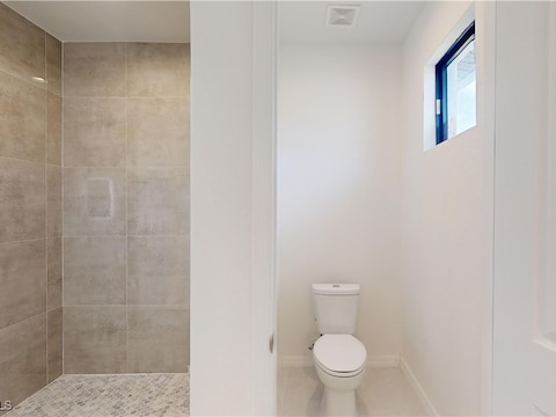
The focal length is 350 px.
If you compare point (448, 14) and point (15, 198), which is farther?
point (15, 198)

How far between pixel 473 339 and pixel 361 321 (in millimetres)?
1278

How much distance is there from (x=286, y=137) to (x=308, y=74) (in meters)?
0.51

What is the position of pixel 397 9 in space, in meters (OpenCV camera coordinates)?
(0.77, -1.27, 2.17)

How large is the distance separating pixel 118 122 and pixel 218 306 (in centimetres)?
183

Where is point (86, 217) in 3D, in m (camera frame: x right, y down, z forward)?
(-1.25, 0.06, 2.45)

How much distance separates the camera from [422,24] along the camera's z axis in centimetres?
215

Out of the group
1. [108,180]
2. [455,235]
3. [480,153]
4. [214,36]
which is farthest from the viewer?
[108,180]

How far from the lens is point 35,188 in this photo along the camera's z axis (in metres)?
2.25

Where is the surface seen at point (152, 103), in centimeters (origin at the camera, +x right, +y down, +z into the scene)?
(-81, -69, 240)

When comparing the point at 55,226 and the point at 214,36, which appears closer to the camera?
the point at 214,36

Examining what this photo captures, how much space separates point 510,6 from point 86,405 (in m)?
2.63

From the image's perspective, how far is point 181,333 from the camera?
2.40 metres

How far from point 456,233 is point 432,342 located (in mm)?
729

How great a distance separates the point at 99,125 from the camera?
7.98 feet

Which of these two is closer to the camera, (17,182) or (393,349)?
(17,182)

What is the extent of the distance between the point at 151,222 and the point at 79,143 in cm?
70

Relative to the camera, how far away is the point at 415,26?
89.8 inches

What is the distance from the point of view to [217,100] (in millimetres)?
1037

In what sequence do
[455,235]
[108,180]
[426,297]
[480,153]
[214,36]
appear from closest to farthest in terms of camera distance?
[214,36], [480,153], [455,235], [426,297], [108,180]

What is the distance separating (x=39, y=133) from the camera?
89.5 inches

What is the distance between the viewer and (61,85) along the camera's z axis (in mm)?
2446

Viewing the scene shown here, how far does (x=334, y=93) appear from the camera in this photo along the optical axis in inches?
105
